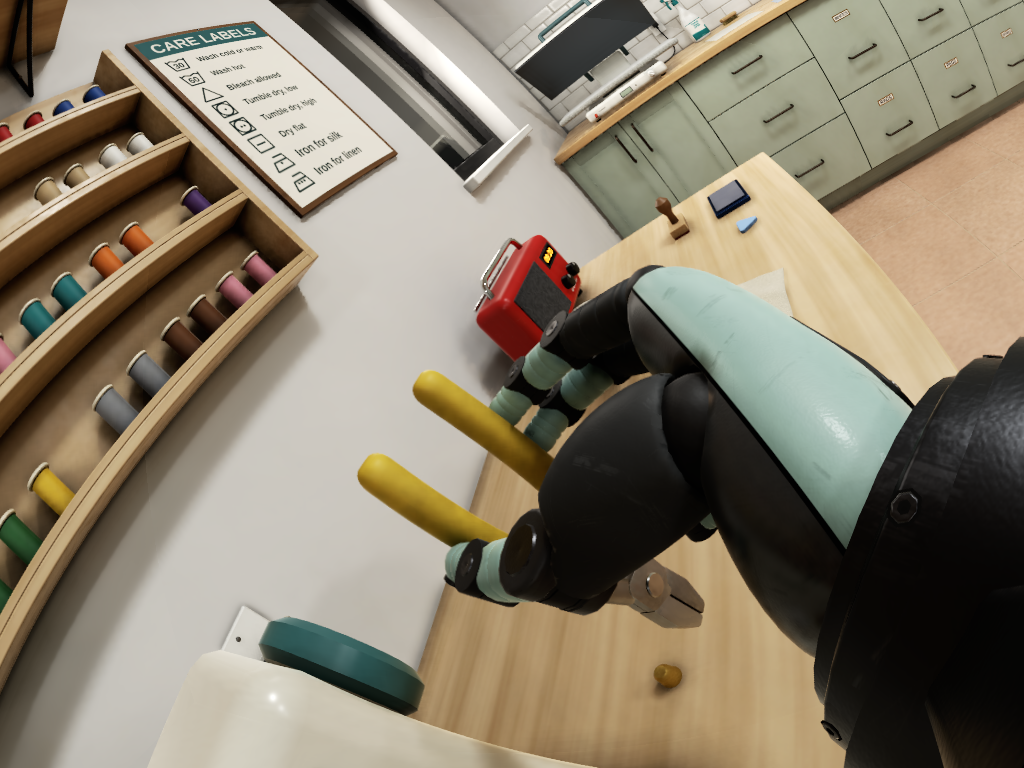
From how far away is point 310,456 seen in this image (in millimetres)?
534

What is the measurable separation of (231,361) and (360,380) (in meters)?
0.191

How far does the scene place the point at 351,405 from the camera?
613 millimetres

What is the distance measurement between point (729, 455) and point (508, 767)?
6.98 inches

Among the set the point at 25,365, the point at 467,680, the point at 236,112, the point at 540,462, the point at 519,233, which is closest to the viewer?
the point at 540,462

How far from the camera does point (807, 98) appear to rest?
135.1 cm

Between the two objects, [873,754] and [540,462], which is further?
[540,462]

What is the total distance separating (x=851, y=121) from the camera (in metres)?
1.343

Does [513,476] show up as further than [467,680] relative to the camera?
Yes

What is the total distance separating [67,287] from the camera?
1.047 feet

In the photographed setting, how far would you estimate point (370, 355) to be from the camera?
0.675 meters

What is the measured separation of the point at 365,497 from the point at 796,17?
2056mm

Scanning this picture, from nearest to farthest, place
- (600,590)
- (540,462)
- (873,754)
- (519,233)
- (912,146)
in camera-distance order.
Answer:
(873,754) → (600,590) → (540,462) → (519,233) → (912,146)

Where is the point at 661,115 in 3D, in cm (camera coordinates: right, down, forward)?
(58.8, -105.5, 157.8)

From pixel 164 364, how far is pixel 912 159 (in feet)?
8.437

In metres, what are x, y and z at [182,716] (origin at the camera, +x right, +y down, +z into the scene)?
(-0.140, 0.141, 0.129)

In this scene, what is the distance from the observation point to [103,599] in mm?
286

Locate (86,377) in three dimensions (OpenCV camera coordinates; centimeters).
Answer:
(-43.8, -0.7, 34.4)

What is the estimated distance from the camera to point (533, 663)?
1.302ft

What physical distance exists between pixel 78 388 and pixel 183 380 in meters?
0.128

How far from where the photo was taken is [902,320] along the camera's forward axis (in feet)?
1.096

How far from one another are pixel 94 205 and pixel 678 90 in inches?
72.41

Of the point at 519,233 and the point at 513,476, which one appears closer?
the point at 513,476
